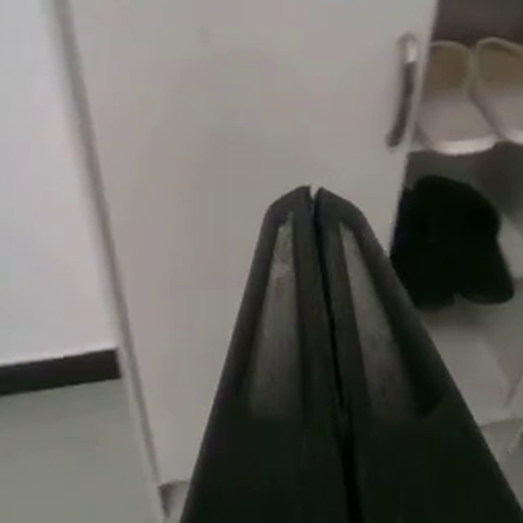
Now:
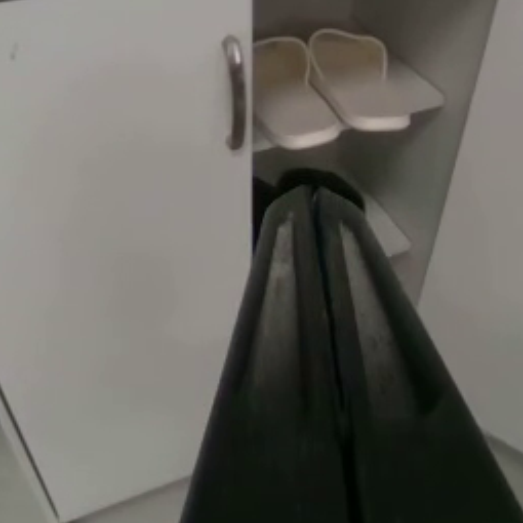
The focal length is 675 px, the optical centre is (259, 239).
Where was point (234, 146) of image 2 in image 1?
[392, 143]
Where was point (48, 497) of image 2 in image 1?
[152, 457]
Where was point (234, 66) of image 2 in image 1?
[407, 64]
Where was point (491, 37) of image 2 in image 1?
out of view
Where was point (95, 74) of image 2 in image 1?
[277, 58]
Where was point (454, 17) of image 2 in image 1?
out of view
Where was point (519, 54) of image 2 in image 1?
out of view
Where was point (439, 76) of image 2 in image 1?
out of view
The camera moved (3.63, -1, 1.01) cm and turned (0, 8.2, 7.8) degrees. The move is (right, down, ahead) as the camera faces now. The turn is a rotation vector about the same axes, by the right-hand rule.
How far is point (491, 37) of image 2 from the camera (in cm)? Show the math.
In image 1: out of view, so can't triangulate
Depth ~ 56.8 cm
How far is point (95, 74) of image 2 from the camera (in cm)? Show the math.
In image 1: (277, 58)
Lens distortion: small
Without the rotation = (277, 58) rotated by (0, -8.2, -7.8) degrees = (155, 62)
Parallax in x = 155 - 95 = 60 px
Pixels from centre = 155 - 259 = -104 px
Depth = (focal length * move right - pixels from centre * move ahead) / parallax = (675 * 3.63 - (-104) * 1.01) / 60 = (2450.25 - (-105.04)) / 60 = 2555.29 / 60 = 42.6 cm
